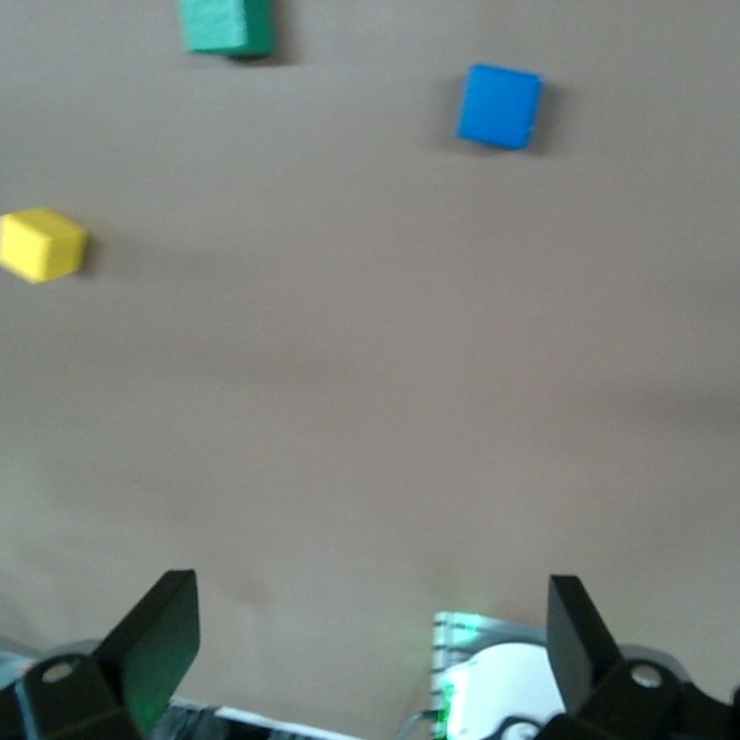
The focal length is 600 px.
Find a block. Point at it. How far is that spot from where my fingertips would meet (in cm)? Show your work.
Where the fingertips would meet: pixel (379, 589), depth: about 16.4 cm
Block: pixel (501, 96), depth: about 41.7 cm
Forward = object depth - fingertip depth = 41.7 - 16.4 = 25.3 cm
Right of the fingertips: about 6.9 cm
Down from the fingertips: about -25.4 cm
Distance = sqrt(forward^2 + right^2 + down^2) = sqrt(25.3^2 + 6.9^2 + (-25.4)^2) = 36.5 cm
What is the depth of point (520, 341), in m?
0.532
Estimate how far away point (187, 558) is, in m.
0.744
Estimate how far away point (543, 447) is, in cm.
56.8
